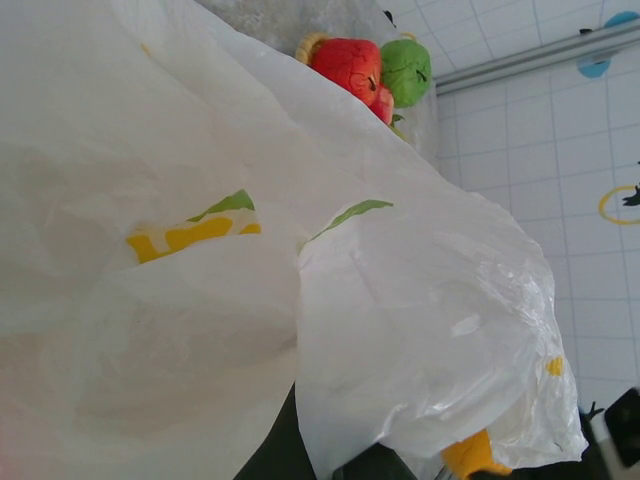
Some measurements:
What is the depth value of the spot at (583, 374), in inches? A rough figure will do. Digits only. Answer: 26
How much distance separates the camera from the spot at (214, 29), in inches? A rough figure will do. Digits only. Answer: 10
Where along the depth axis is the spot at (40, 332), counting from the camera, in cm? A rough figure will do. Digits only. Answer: 18
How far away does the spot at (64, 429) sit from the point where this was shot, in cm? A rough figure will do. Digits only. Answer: 18
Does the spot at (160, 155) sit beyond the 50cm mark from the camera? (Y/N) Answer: N
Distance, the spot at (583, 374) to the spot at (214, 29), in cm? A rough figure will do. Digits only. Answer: 76
